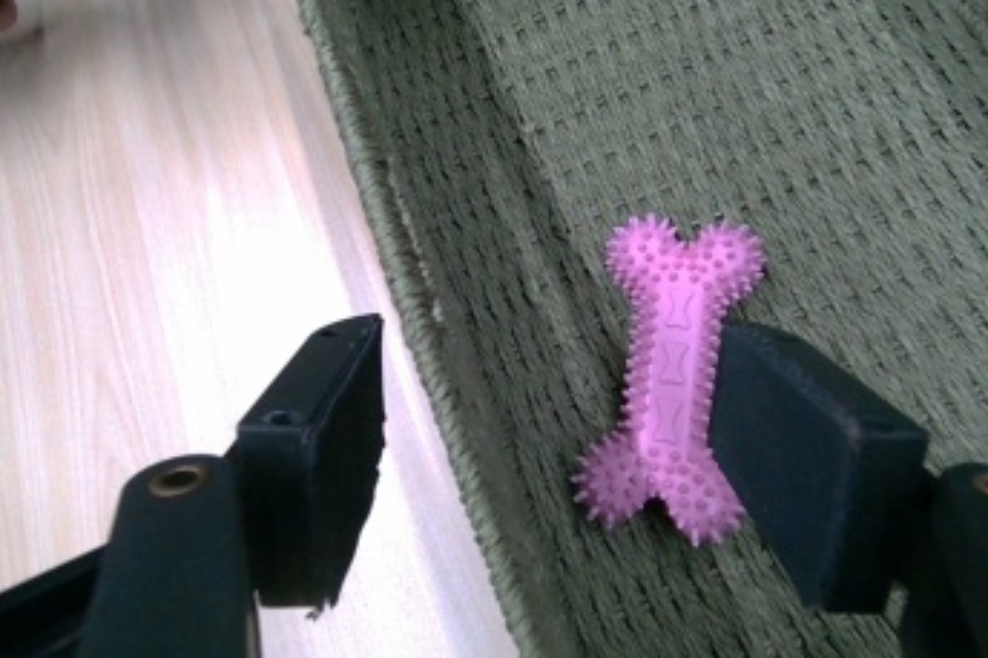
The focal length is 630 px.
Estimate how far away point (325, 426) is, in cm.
7.3
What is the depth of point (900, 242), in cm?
24.7
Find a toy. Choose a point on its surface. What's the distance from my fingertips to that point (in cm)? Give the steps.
Where the fingertips would meet: pixel (536, 349), depth ≈ 11.2 cm
Toy: pixel (673, 357), depth ≈ 22.0 cm
Ahead = object depth − fingertip depth = 22.0 − 11.2 = 10.8 cm
Right of the fingertips ≈ 5.7 cm
Down from the fingertips ≈ 0.9 cm
Total distance = √(ahead² + right² + down²) = √(10.8² + 5.7² + 0.9²) = 12.2 cm
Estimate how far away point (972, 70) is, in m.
0.26
